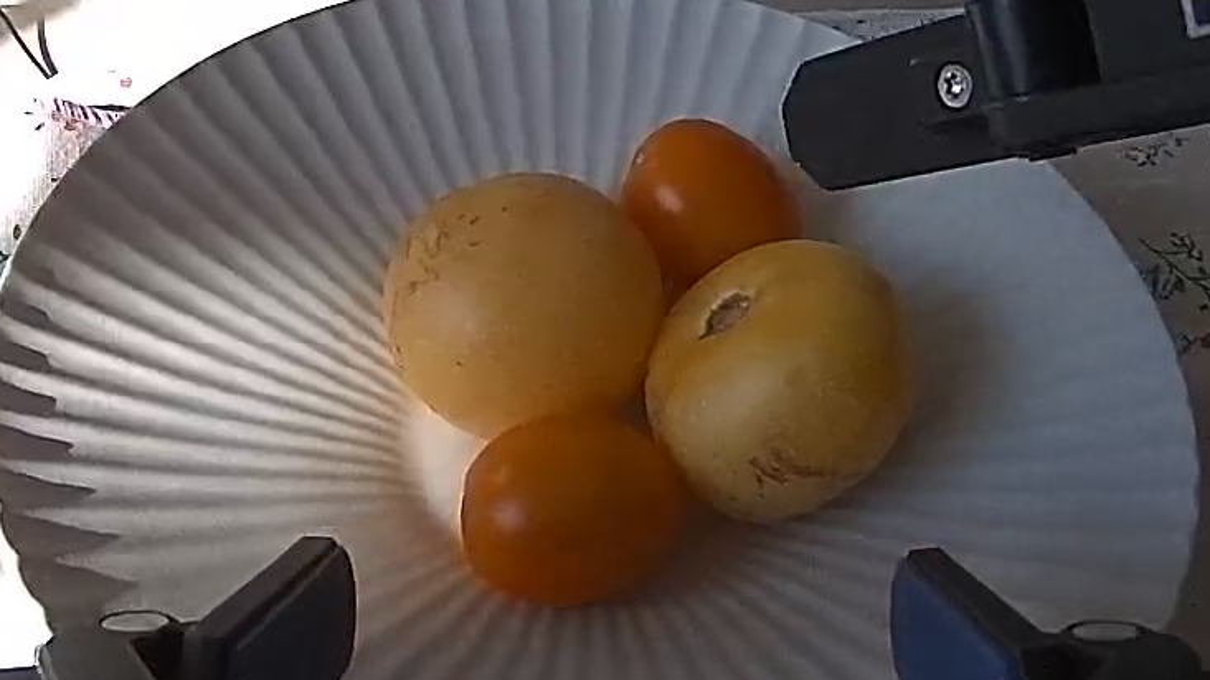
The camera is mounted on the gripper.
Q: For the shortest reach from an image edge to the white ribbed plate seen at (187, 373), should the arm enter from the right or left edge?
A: left
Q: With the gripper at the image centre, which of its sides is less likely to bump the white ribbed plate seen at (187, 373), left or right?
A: right
